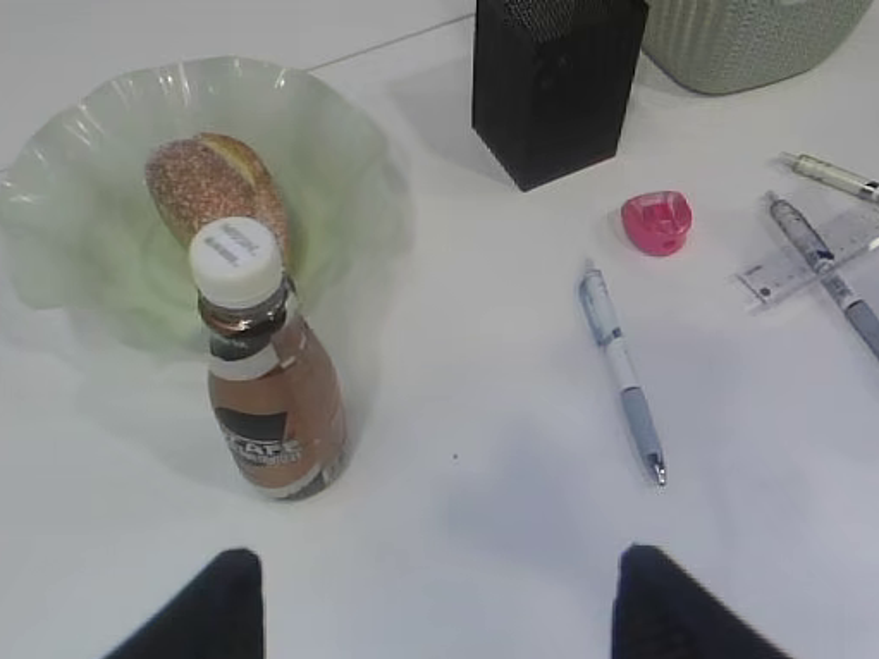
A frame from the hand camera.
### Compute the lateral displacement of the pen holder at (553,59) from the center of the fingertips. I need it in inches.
Approximately 2.6 inches to the right.

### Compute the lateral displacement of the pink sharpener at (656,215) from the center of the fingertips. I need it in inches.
Approximately 5.3 inches to the right.

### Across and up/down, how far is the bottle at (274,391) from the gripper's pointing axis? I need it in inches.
Shift 2.6 inches to the left and 2.2 inches down.

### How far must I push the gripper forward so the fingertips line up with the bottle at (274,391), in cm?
Roughly 22.3 centimetres.

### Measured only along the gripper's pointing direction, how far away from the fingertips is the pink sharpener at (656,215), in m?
0.410 metres.

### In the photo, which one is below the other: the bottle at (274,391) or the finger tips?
The finger tips appear below the bottle at (274,391) in the photo.

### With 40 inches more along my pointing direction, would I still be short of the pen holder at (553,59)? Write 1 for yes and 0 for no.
0

